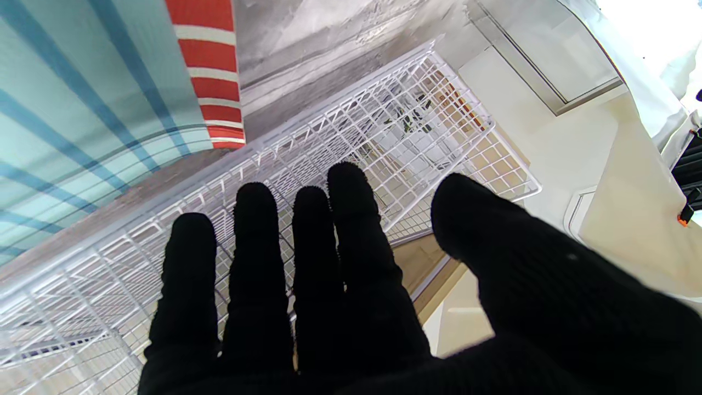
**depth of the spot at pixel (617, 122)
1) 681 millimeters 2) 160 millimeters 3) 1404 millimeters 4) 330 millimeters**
1

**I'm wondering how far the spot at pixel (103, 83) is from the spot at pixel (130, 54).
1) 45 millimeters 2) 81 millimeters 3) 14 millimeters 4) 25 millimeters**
3

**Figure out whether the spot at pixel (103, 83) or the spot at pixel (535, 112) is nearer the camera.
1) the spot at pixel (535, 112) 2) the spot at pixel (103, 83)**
2

